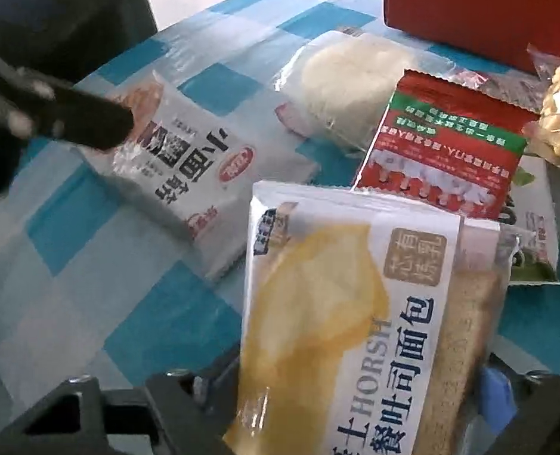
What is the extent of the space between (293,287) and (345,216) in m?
0.025

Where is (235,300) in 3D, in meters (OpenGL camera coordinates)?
(-0.019, -0.031, -0.188)

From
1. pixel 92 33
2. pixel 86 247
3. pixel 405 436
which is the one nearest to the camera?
pixel 405 436

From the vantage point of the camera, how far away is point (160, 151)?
21.7 cm

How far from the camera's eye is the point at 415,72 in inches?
7.24

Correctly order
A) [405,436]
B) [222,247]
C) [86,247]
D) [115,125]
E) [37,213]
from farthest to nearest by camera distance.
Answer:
[37,213]
[86,247]
[222,247]
[115,125]
[405,436]

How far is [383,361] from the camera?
0.112m

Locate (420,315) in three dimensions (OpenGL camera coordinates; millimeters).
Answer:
(37, -24, -113)

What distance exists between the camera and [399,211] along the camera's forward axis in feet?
0.398

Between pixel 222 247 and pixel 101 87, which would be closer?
pixel 222 247

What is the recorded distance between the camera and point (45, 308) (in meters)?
0.209

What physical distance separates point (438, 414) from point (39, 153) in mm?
305

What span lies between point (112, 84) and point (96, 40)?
0.089 m

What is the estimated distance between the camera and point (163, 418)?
7.5 centimetres

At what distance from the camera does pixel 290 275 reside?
0.126 metres

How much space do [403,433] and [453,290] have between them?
41mm

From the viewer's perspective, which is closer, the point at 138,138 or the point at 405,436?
the point at 405,436

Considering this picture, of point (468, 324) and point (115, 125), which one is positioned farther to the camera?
point (115, 125)

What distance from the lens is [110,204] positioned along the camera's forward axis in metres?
0.238

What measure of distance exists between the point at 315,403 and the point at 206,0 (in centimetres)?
122.1

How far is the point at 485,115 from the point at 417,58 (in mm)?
47

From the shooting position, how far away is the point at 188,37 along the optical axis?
0.337m

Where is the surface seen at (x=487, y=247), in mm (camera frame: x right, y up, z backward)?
(56, -5, -112)
